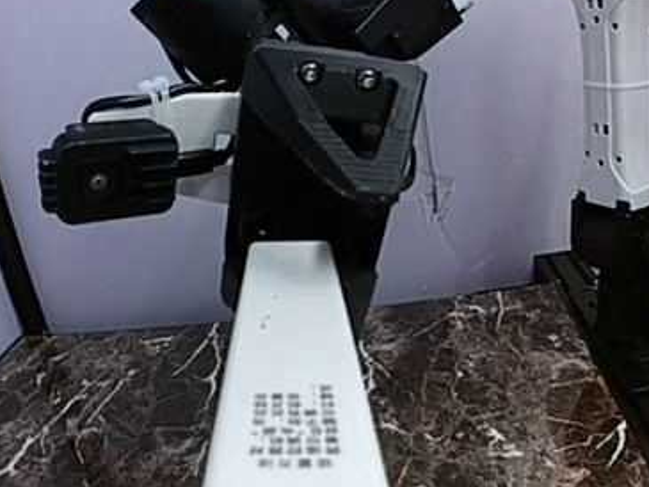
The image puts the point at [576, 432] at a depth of forty-five centimetres.
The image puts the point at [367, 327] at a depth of sixty-eight centimetres.
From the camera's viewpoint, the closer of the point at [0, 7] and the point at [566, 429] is the point at [566, 429].
